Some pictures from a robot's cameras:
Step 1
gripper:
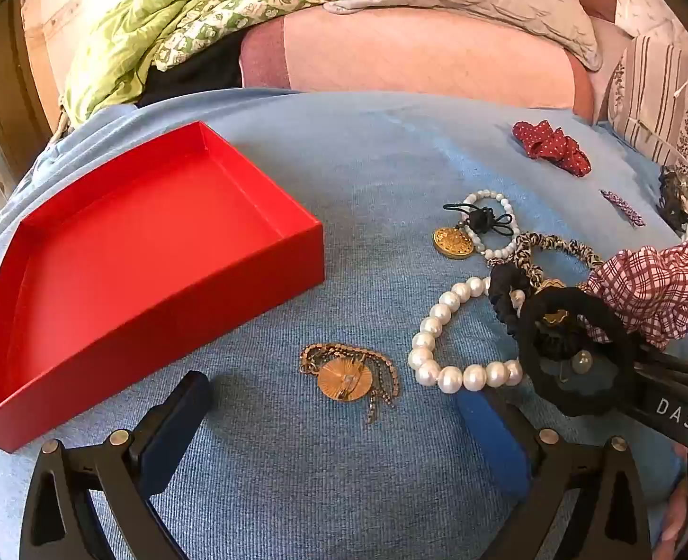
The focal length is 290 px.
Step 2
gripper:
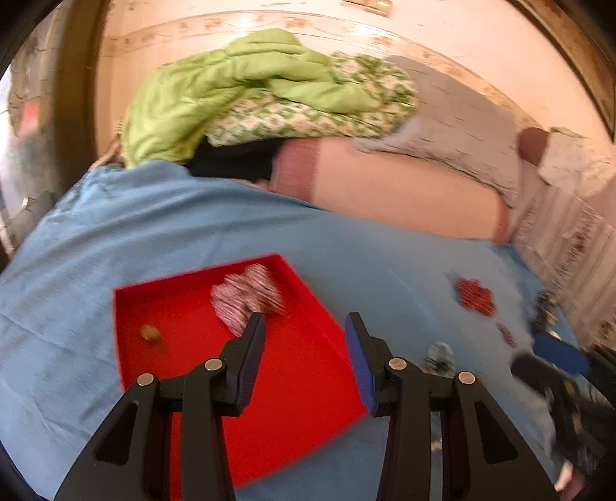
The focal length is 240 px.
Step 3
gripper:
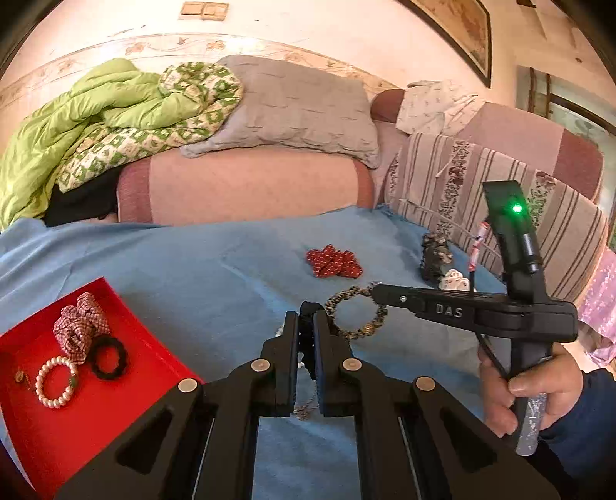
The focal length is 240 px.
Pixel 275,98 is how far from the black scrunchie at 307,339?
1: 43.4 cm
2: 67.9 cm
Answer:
2
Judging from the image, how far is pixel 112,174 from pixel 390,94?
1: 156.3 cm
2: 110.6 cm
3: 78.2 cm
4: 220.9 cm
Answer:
2
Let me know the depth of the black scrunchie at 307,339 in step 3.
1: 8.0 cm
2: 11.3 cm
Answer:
2
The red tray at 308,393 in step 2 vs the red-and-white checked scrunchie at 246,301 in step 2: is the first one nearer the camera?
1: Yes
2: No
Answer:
1
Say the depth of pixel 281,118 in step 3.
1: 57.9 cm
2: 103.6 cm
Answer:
1
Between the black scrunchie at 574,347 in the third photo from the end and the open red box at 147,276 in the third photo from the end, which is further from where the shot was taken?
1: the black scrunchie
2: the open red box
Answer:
2
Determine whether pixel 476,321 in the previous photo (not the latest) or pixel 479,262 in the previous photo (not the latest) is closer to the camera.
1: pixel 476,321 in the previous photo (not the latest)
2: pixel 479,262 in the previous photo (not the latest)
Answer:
1
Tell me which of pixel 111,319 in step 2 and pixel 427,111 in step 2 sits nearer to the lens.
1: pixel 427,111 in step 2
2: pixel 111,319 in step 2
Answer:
2
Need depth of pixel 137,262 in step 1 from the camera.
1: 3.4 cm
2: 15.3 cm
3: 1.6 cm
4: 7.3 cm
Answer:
2
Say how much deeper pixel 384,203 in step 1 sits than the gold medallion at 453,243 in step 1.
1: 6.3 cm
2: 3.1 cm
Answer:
2
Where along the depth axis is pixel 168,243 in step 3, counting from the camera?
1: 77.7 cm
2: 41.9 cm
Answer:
2
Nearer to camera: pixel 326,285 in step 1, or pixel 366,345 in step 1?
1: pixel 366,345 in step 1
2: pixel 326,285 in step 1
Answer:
1
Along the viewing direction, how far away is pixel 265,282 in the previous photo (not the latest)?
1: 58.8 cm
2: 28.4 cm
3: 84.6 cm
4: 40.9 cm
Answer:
2
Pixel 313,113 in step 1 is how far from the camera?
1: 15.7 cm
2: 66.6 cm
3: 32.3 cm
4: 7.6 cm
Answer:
3
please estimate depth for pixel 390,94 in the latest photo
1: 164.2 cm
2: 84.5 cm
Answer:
2
